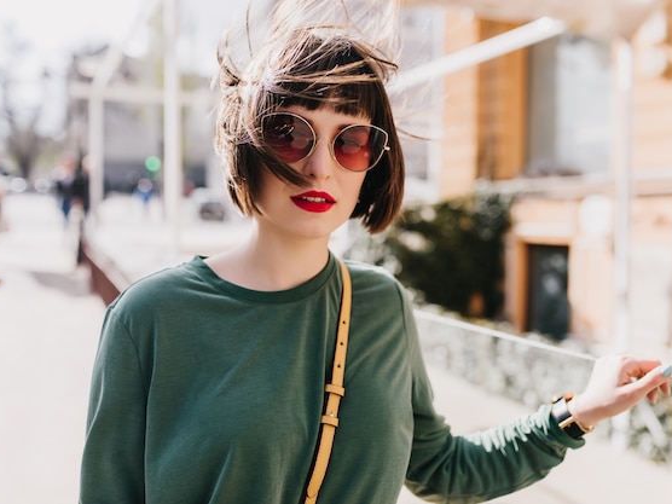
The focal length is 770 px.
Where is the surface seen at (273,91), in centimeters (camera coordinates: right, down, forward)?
(-11, -27, 132)

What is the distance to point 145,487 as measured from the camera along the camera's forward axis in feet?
4.09

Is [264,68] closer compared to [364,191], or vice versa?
[264,68]

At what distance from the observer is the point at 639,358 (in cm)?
145

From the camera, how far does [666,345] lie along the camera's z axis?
759 cm

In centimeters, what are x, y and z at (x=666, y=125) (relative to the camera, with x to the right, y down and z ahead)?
(333, -128, 776)

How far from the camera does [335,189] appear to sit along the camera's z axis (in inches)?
54.7

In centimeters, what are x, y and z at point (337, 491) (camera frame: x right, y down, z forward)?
(0, 41, 131)

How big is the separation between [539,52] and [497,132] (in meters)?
1.18

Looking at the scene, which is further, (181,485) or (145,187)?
(145,187)

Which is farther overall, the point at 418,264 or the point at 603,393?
the point at 418,264

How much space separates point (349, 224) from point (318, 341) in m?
6.24

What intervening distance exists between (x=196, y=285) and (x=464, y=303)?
30.4 feet

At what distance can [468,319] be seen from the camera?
30.4 ft

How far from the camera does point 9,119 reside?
181 feet

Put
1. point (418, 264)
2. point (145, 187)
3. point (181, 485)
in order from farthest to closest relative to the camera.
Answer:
point (145, 187), point (418, 264), point (181, 485)

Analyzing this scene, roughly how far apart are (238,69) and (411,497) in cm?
105

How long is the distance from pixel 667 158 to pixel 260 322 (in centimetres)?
739

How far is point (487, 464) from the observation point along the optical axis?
1.55m

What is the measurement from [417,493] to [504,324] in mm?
8439

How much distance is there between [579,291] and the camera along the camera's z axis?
9.00 metres

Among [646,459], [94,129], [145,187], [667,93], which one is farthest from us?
[145,187]

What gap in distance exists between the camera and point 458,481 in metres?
1.56
